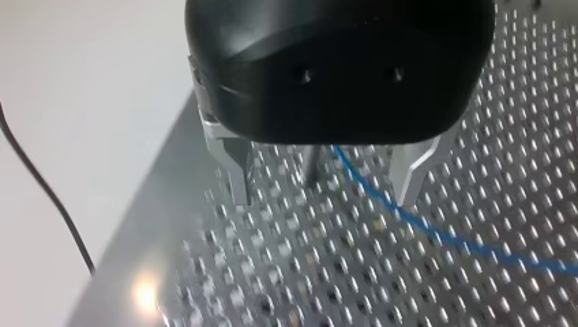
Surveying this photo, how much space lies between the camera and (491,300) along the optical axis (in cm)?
28.1

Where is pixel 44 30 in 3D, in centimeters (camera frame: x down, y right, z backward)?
(-12.8, -21.9, -36.5)

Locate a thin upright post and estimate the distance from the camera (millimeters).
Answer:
[312, 165], 308 millimeters

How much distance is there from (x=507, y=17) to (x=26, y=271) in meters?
0.476

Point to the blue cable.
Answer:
(409, 221)

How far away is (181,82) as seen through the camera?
0.351 metres

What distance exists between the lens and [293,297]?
272 mm

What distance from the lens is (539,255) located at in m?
0.300

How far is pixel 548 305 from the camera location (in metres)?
0.283

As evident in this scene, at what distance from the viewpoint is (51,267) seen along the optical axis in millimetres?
270

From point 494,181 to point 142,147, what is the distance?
0.900 ft

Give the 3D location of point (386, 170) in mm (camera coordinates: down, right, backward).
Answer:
(-4, 73, -324)

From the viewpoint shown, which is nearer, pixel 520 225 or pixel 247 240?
pixel 247 240

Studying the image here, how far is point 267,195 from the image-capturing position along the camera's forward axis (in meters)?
0.306

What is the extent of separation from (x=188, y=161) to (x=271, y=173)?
0.064m

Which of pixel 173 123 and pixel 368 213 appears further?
pixel 173 123

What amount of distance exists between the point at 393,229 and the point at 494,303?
0.081m

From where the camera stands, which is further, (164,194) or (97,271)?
(164,194)

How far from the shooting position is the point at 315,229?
11.64 inches
